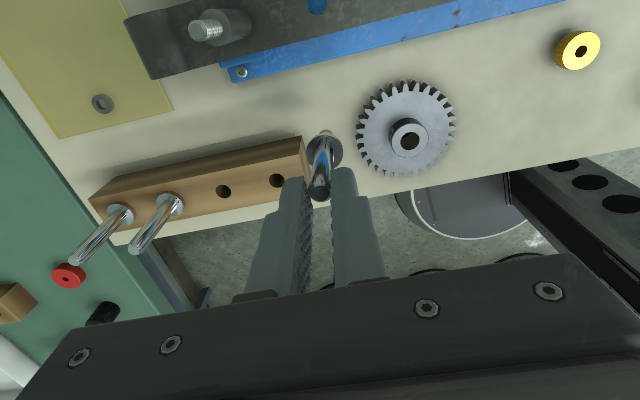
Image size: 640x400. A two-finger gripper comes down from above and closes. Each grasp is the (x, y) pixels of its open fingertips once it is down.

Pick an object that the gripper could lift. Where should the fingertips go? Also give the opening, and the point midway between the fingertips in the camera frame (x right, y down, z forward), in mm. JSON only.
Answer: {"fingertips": [[554, 81], [587, 15]], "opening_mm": 49, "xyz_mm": [204, -122, 257]}

